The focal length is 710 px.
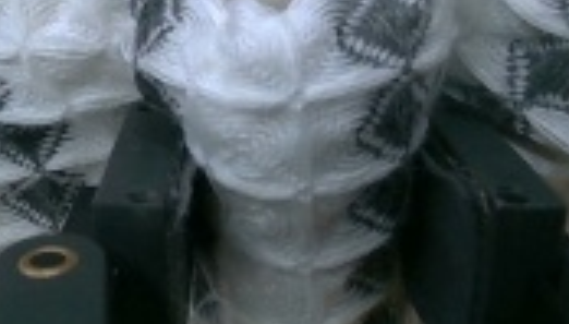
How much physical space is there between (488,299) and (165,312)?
33 millimetres

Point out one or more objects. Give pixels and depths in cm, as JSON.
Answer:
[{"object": "cloth", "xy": [276, 57], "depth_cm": 7.7}]

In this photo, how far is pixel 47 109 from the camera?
0.292 feet

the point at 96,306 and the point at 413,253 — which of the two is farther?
the point at 413,253

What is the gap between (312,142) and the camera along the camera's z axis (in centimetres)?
7.9

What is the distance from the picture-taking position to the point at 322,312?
0.293ft

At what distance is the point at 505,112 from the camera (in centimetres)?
9.2

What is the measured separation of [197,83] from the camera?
0.263 feet

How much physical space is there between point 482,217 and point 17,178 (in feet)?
0.191

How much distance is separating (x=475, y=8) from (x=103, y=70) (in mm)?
47

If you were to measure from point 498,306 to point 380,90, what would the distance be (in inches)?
1.00

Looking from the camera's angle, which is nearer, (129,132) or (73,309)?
(73,309)

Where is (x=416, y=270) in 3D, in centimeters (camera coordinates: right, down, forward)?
(1.6, 1.3, 8.9)

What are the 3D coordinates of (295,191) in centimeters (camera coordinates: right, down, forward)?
(0.1, 0.3, 8.1)

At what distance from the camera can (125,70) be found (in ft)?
0.294

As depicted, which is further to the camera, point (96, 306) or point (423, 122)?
point (423, 122)

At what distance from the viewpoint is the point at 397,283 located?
9.4 cm

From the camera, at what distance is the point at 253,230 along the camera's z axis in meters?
0.085
